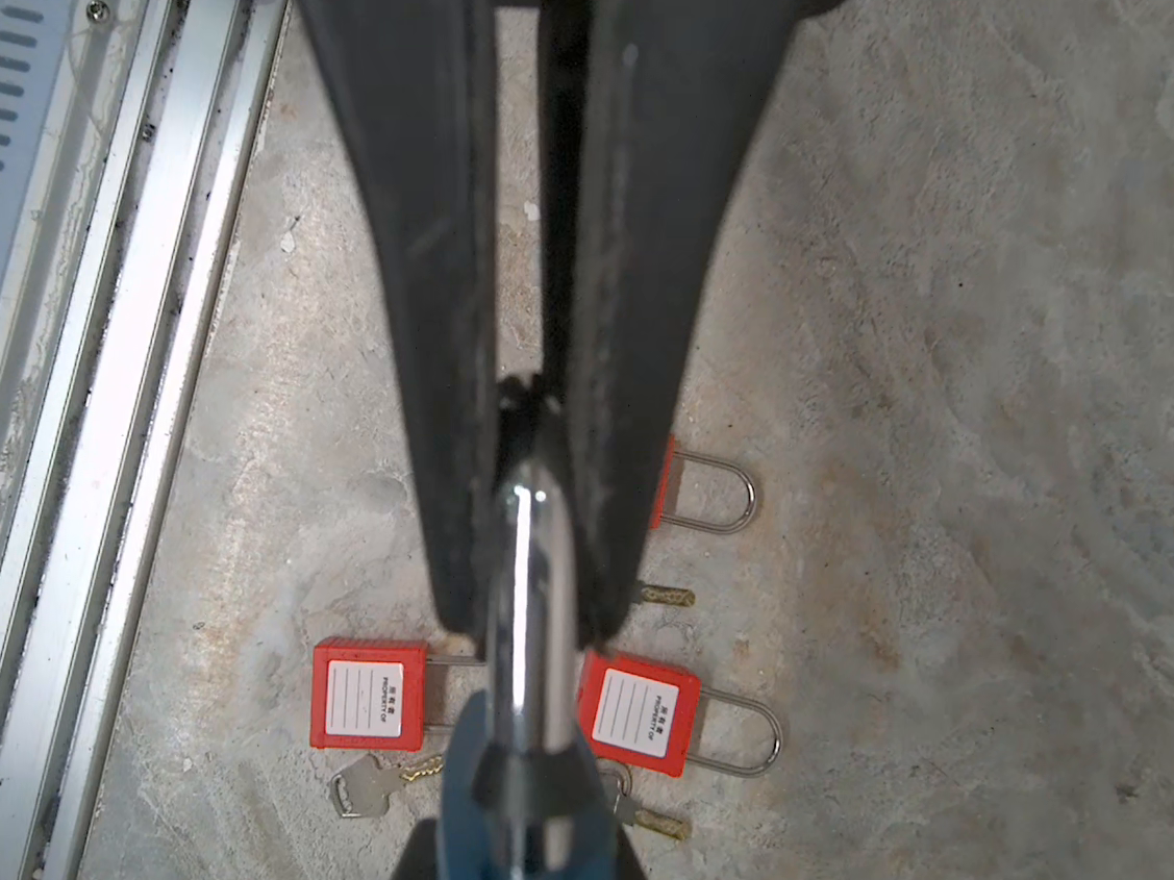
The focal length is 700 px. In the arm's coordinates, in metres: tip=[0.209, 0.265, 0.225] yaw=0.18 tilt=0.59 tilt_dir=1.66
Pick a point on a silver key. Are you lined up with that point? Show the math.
Silver key: at (363, 784)
Spot straight below the gripper: (462, 643)
Error right in the picture ≈ -0.042 m
Error up in the picture ≈ -0.055 m
Picture right, in the arm's axes = (cos(yaw), sin(yaw)) = (cos(0.18), sin(0.18)) = (0.984, 0.179)
Picture up, in the arm's axes = (-sin(yaw), cos(yaw)) = (-0.179, 0.984)
Move = error right * picture right + error up * picture up = -0.042 * (0.984, 0.179) + (-0.055) * (-0.179, 0.984) = (-0.031, -0.062) m
Goal = tip + move = (0.209, 0.265) + (-0.031, -0.062) = (0.178, 0.203) m
Distance to move = sqrt((-0.031)^2 + (-0.062)^2) = 0.069 m
Lined up (within 0.02 m)? 0.069 >= 0.02, so no
